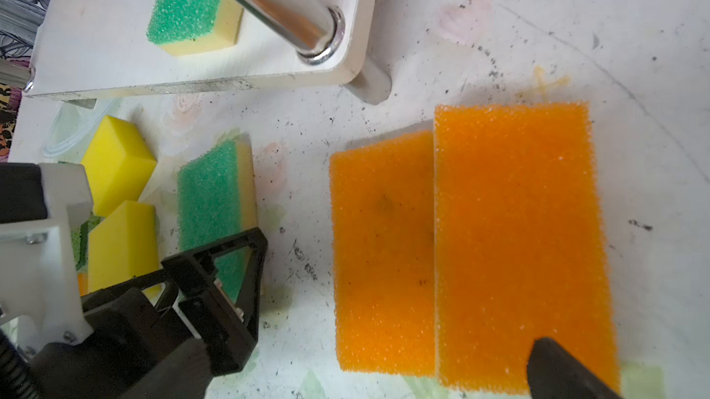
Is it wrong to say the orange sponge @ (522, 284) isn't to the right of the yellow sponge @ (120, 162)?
yes

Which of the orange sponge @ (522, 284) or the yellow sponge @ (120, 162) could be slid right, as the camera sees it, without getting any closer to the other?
the orange sponge

